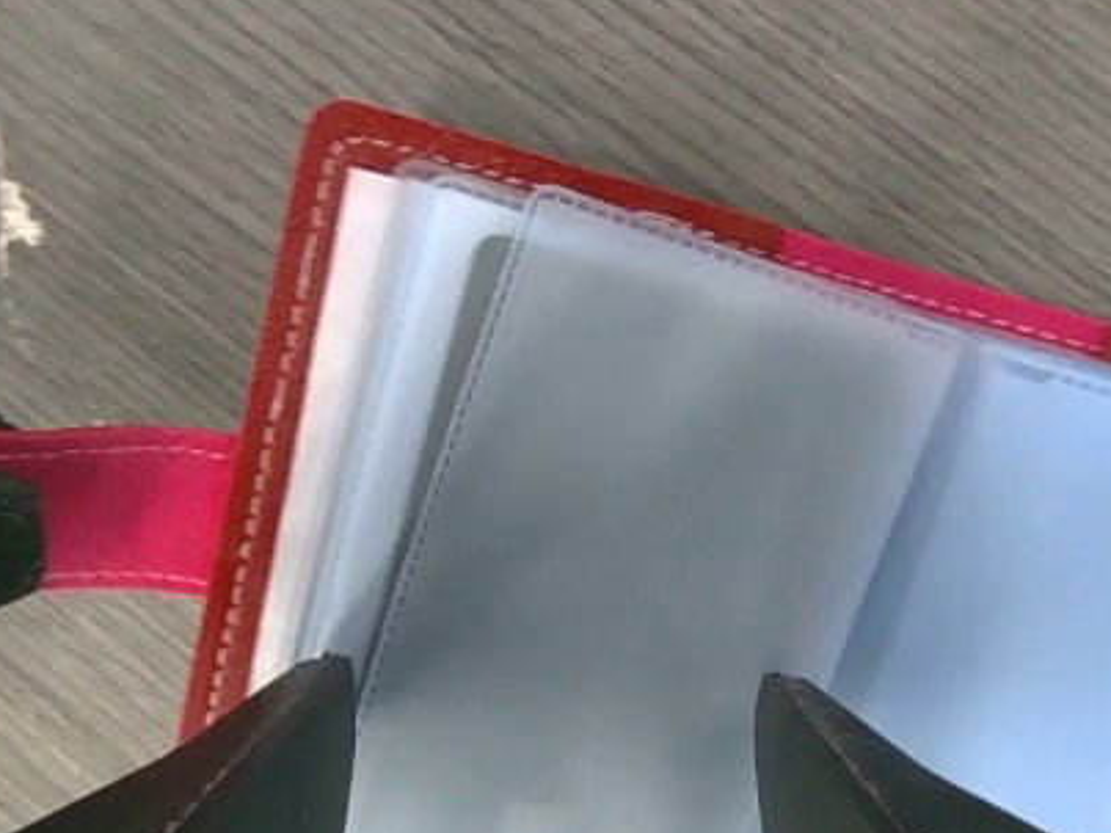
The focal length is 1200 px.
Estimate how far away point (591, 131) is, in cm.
16.0
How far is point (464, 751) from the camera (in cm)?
15.5
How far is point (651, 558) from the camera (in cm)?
15.0
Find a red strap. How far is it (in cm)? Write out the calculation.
Location: (133, 484)
Edges: (65, 589), (72, 429)
Apparent size = √((72 − 65)² + (589 − 429)²) = 160 px
True size ≈ 1.8 cm
Distance = focal length × true size ÷ apparent size = 1200 × 1.8 ÷ 160 = 13.5 cm
